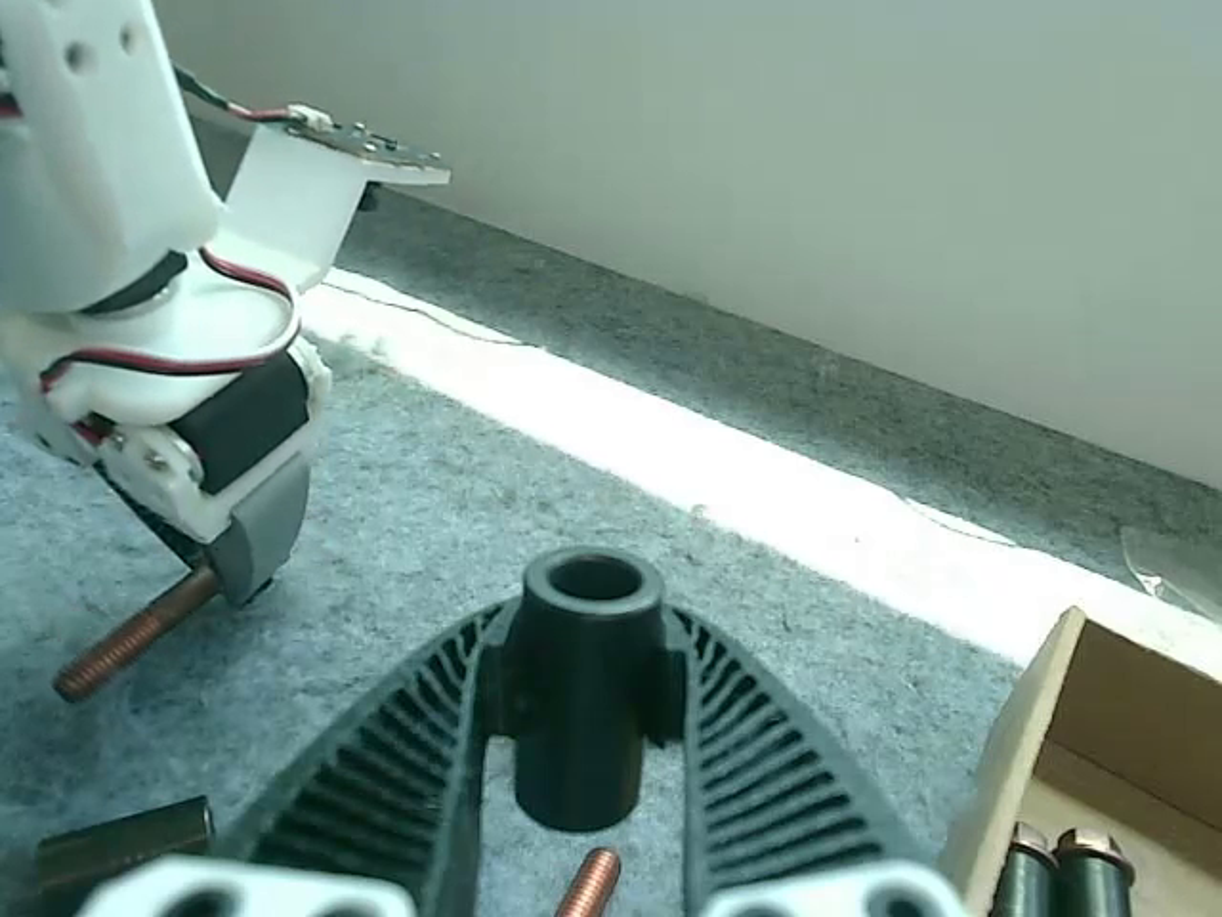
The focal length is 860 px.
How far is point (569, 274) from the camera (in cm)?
50.5
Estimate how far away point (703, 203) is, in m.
0.478
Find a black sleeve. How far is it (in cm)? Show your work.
Position in the image: (577, 709)
Endpoints: (588, 549), (588, 831)
Apparent size = 831 - 549 = 282 px
Actual size: about 4.1 cm
Depth = focal length * actual size / apparent size = 860 * 4.1 / 282 = 12.5 cm
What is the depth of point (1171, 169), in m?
0.373
